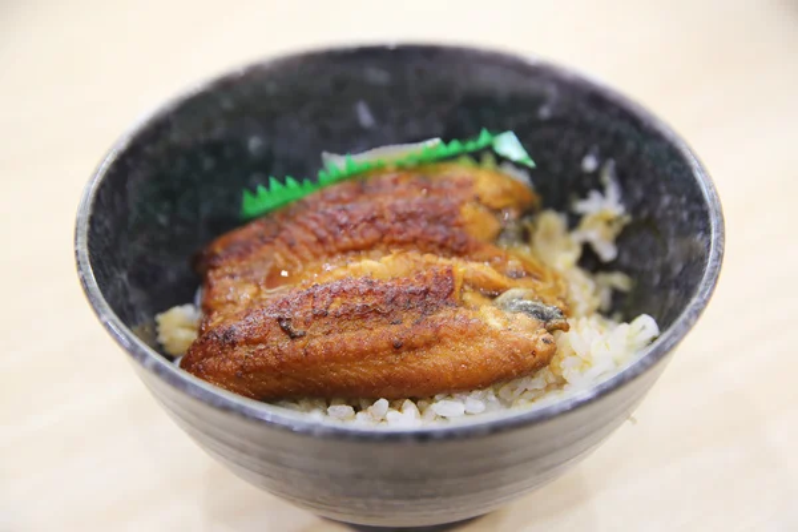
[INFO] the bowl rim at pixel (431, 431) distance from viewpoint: 0.192 metres
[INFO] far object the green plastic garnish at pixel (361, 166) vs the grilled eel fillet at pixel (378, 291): the green plastic garnish
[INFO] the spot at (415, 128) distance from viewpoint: 0.306 metres
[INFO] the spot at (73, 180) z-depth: 0.355 metres
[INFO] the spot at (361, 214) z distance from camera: 0.269 metres
